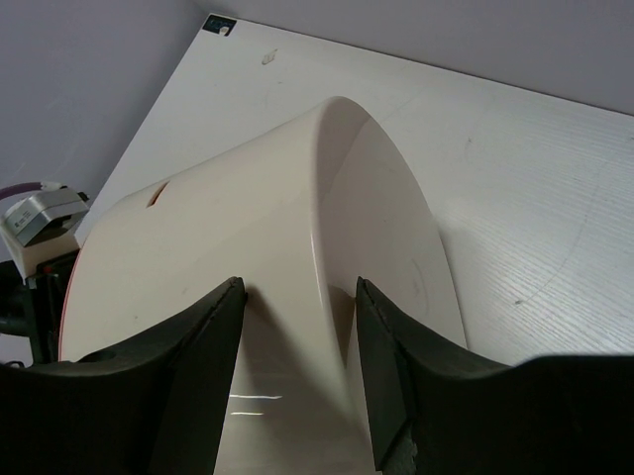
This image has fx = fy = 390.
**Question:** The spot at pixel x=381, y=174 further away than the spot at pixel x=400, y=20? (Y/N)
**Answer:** N

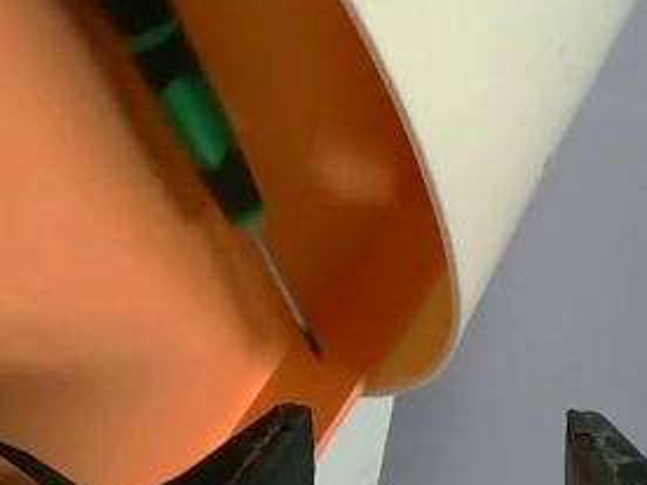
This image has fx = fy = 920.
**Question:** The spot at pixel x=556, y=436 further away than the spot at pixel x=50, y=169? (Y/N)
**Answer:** Y

